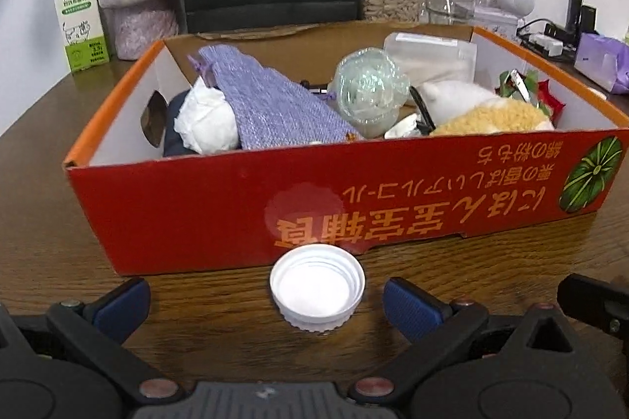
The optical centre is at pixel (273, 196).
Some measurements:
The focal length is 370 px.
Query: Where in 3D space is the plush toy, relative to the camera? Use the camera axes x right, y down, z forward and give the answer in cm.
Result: (13.6, -4.7, 18.9)
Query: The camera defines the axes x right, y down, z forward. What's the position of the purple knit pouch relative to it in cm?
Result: (-0.1, -5.3, 21.8)
